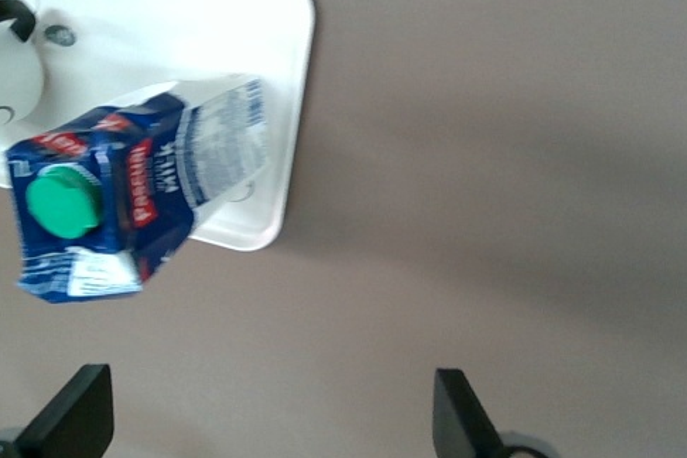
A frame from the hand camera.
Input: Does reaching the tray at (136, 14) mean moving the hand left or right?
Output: Left!
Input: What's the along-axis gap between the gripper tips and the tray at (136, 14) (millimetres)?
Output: Estimated 261 millimetres.
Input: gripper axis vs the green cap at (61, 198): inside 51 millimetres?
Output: No.
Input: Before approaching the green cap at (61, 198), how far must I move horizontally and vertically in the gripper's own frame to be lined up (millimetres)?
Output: Go 94 millimetres to the left and 46 millimetres up.
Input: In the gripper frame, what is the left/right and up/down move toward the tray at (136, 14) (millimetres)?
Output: To center the tray at (136, 14) on the tool axis, the gripper moves 119 millimetres to the left and 156 millimetres up.
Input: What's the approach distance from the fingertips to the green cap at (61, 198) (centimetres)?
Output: The green cap at (61, 198): 7.0 centimetres.
